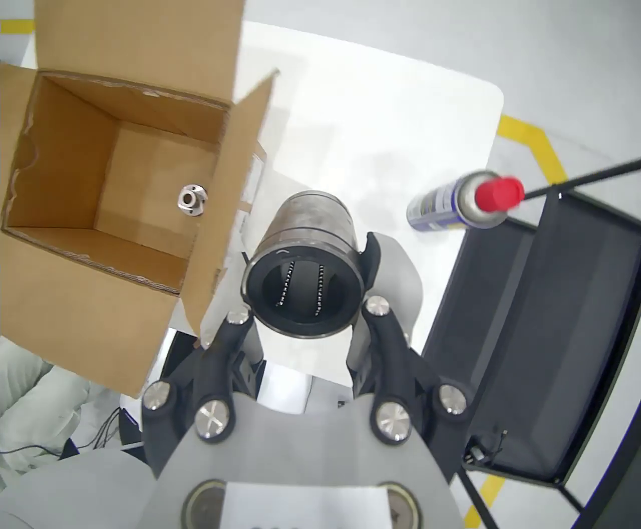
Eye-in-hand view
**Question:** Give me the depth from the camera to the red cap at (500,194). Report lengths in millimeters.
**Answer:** 224

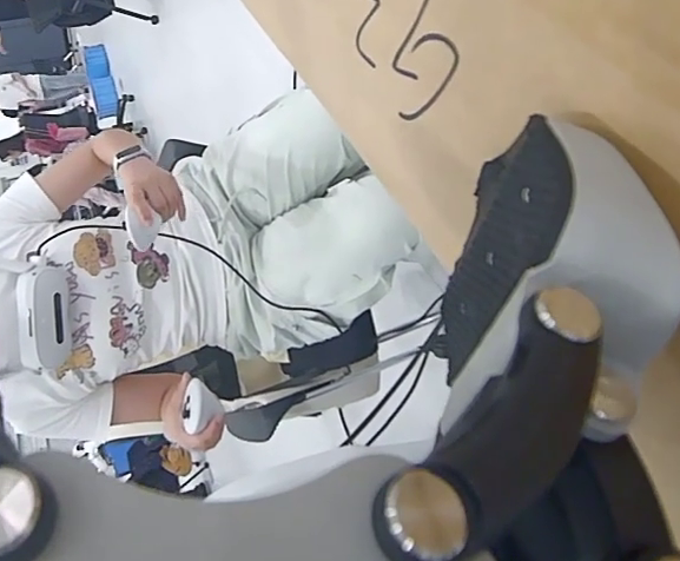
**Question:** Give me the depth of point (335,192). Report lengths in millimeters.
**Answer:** 856

